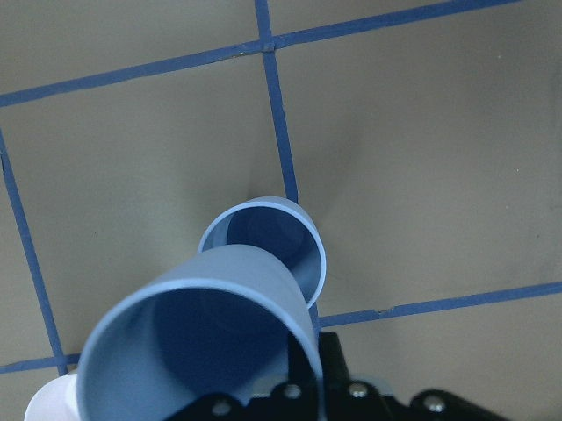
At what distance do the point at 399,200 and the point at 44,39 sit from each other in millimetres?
321

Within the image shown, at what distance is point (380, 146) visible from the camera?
0.330 metres

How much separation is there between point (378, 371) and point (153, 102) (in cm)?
30.3

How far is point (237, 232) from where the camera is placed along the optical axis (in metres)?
0.330

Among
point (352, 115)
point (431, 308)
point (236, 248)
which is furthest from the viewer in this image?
point (431, 308)

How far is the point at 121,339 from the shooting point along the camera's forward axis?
144 mm

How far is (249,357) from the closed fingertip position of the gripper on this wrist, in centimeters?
5.4

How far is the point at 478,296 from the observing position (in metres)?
0.345

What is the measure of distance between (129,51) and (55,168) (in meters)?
0.119

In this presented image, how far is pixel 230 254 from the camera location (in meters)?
0.171

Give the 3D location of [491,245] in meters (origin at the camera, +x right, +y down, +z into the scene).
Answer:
(0.171, 0.031, 0.337)

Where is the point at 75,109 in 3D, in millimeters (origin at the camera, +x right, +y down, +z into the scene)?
(-176, -83, 339)

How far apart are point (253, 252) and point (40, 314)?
277 millimetres

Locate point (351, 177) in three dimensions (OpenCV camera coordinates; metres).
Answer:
(0.054, -0.025, 0.335)

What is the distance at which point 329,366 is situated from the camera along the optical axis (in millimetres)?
130

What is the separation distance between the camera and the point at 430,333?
0.352 metres

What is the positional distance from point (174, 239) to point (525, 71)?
1.035ft

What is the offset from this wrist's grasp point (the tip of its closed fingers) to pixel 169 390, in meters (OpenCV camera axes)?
(-0.057, 0.012, -0.001)

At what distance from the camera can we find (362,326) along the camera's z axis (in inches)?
13.97

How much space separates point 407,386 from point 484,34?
0.986 ft

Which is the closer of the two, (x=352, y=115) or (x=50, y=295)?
(x=352, y=115)

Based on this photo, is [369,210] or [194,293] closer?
[194,293]

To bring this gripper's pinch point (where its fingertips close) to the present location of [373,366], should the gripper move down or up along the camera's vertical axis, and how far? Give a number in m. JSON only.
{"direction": "down", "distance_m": 0.081}

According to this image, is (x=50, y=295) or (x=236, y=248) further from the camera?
(x=50, y=295)

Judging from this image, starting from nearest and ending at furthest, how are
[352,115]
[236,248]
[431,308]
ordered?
[236,248]
[352,115]
[431,308]

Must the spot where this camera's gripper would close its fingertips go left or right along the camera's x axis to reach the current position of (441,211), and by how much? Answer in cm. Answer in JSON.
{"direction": "right", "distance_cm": 11.7}

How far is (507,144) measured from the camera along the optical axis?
12.75 inches
